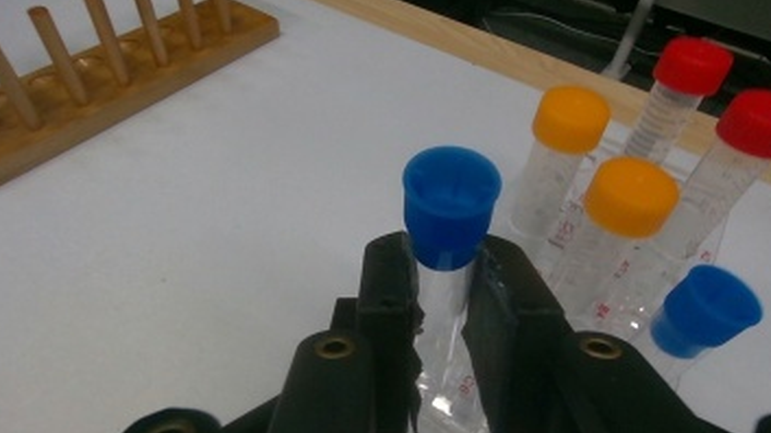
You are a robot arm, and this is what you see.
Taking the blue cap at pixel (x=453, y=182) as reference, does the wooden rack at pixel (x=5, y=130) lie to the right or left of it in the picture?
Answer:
Left.
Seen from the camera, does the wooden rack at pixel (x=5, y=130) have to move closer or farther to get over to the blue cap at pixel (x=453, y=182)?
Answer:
Closer.
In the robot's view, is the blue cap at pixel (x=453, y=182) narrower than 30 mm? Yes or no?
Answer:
Yes.
